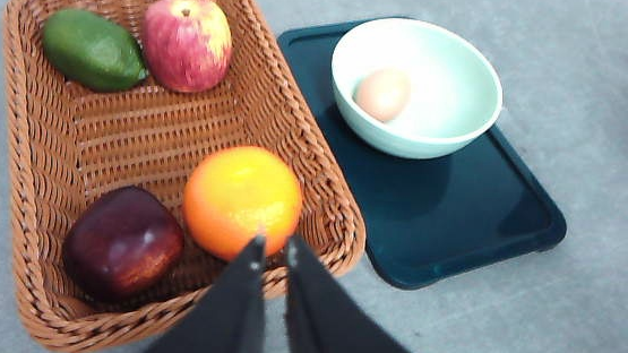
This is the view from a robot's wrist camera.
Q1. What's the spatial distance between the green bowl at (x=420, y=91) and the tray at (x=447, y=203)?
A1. I'd say 10.9 cm.

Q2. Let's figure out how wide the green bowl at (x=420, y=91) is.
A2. It measures about 13.8 cm.

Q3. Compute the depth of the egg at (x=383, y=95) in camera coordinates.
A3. I'd say 44.6 cm.

